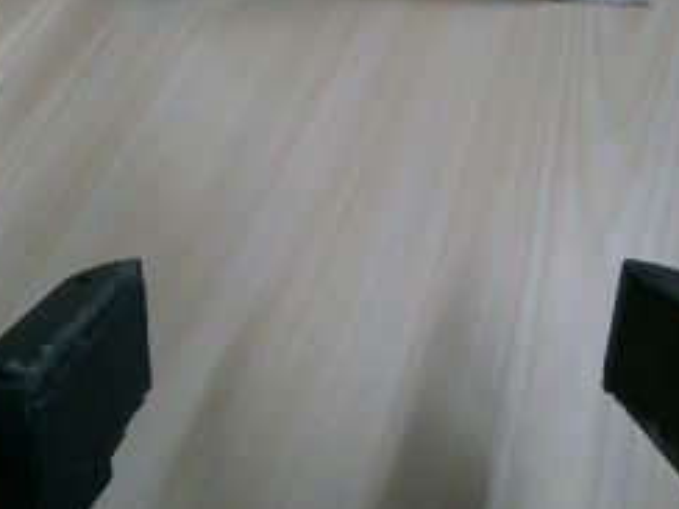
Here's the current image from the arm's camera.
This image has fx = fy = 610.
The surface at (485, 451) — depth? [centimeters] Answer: That's 12.8 centimeters.
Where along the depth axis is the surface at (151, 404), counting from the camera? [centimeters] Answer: About 12.4 centimeters from the camera.
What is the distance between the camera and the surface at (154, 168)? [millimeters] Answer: 148 millimeters from the camera.
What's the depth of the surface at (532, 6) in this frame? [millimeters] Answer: Around 191 millimeters.
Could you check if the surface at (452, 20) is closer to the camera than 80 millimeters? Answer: No.
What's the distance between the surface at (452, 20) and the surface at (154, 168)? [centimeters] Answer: Around 10.1 centimeters, point to point.
